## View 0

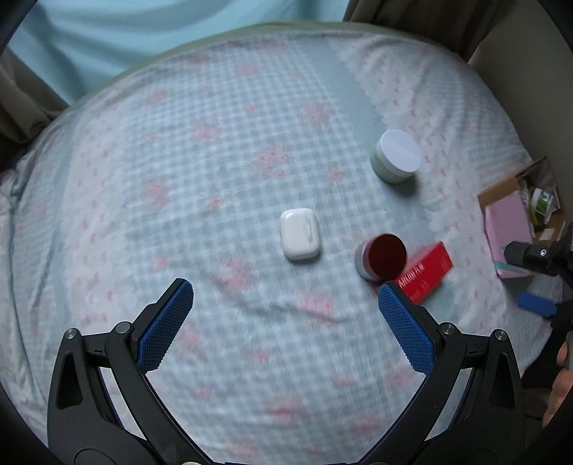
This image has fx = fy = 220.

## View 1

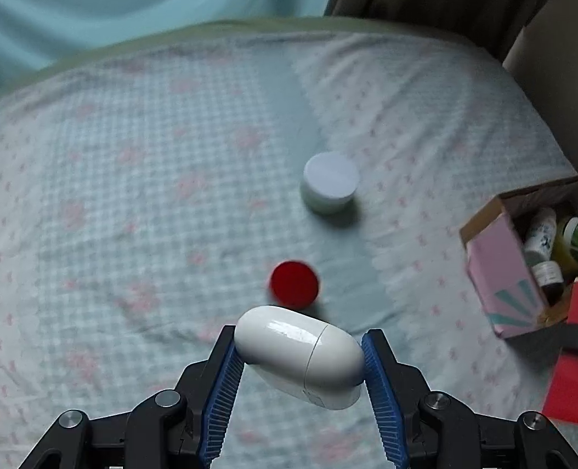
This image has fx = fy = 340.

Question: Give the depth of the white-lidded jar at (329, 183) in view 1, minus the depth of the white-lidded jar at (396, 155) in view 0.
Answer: 0.145 meters

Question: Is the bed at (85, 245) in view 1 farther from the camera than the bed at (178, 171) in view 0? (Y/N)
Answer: Y

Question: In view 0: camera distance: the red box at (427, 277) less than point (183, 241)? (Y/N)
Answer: Y

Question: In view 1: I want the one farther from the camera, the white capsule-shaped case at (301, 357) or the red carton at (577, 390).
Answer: The red carton

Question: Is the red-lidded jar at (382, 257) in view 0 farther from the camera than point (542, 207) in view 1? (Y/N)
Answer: N

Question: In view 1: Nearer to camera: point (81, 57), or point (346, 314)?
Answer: Point (346, 314)

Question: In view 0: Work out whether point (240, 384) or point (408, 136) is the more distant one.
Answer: Point (408, 136)

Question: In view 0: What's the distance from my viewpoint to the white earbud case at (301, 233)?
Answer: Approximately 0.248 meters

